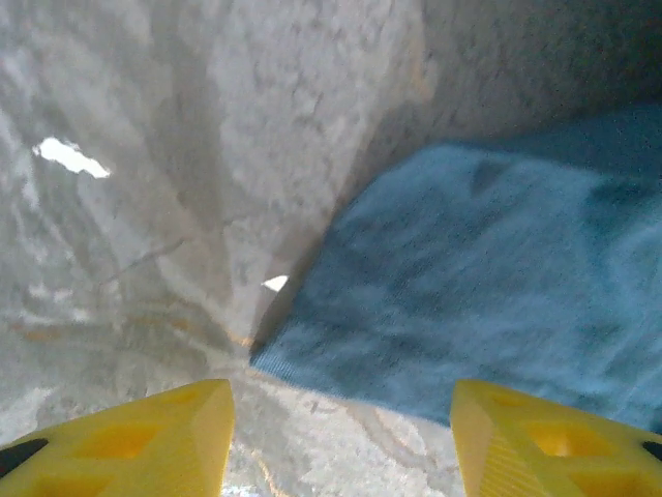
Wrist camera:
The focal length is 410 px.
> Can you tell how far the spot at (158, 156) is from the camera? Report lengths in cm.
7 cm
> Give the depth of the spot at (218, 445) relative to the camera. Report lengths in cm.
8 cm
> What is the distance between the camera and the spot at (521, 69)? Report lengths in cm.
8 cm
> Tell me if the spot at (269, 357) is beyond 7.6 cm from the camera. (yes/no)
yes
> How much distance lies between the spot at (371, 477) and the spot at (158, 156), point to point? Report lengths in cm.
12 cm
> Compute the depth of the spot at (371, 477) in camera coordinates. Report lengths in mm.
132 mm
